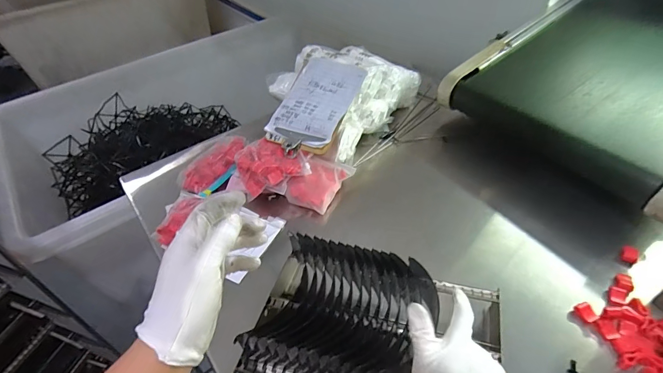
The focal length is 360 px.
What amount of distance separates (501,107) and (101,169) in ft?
3.808

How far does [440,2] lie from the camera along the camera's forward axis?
1.672 m

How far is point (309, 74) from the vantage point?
78.1 cm

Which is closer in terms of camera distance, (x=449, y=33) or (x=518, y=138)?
(x=518, y=138)

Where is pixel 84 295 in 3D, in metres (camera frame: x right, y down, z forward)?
(-0.642, 0.283, 0.939)

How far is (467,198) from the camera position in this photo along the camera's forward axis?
0.706 meters

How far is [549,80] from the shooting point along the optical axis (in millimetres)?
753

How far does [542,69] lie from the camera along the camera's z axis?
2.558 feet

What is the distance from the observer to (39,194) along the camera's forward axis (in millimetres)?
1083

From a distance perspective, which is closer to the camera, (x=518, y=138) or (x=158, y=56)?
(x=518, y=138)

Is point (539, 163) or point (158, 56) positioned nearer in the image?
point (539, 163)

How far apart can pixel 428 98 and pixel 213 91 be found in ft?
3.523

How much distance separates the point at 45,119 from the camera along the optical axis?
4.242ft

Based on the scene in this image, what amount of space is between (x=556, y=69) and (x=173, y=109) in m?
1.291

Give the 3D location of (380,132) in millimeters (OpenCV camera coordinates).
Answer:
(116, -128, 860)

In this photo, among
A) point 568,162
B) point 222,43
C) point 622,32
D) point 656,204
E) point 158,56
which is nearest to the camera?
point 656,204

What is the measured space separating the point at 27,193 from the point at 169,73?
72.0cm

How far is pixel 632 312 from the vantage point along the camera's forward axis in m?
0.506

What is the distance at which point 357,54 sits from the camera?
865 millimetres

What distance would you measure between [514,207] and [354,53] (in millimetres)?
501

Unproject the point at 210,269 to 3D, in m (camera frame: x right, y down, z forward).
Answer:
(-0.097, 0.066, 0.290)

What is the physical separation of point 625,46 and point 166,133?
131.8 cm

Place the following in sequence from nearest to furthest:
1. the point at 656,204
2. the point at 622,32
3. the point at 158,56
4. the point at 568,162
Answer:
the point at 656,204 → the point at 568,162 → the point at 622,32 → the point at 158,56
